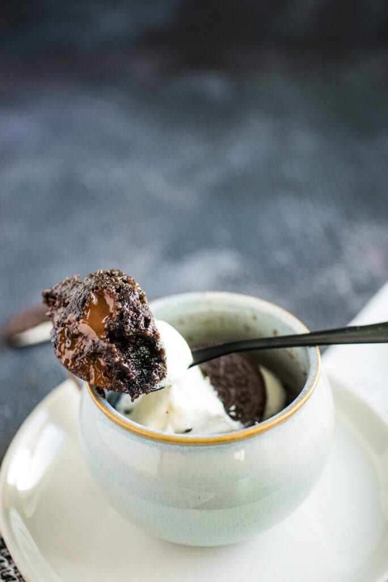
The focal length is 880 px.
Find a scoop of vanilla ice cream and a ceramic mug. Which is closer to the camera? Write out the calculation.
Scoop of vanilla ice cream: at (190, 395), depth ≈ 34.7 cm
Ceramic mug: at (220, 461), depth ≈ 29.9 cm
Compare the depths: 29.9 < 34.7
Closer to the camera: ceramic mug
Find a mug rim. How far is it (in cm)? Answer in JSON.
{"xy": [222, 436], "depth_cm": 29.6}
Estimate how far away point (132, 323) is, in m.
0.314
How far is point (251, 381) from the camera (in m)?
0.373
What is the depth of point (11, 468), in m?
0.359
